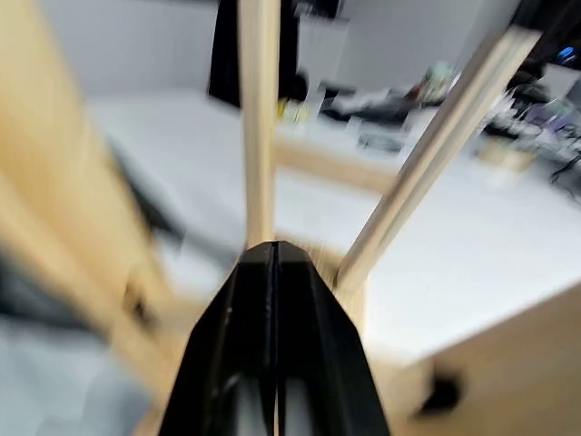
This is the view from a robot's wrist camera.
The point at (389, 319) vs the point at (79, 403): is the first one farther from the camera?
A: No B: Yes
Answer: B
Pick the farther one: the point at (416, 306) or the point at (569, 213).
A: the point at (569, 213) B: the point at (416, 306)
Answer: A
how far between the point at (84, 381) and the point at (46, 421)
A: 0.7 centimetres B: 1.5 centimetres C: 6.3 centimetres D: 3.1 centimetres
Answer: D
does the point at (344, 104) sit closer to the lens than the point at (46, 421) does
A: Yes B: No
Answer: B
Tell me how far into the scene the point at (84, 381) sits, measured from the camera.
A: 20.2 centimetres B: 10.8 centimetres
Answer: A
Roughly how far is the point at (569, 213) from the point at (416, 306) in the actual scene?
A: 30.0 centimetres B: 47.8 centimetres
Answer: B
